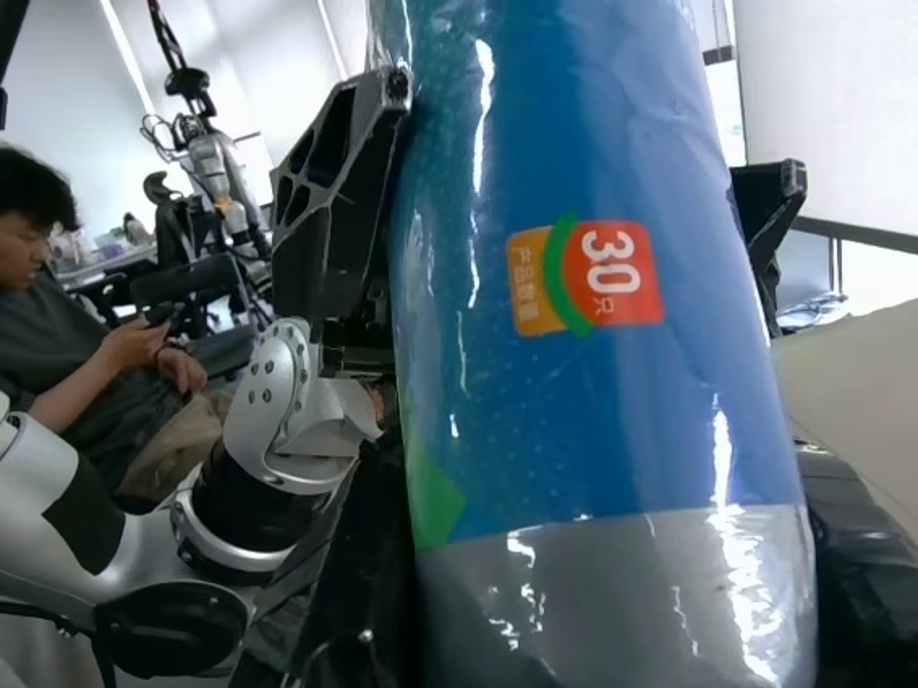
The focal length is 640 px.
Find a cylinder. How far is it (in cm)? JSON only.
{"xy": [612, 541], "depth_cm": 5.7}
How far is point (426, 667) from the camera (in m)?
0.064
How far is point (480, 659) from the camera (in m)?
0.059
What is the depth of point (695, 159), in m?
0.072
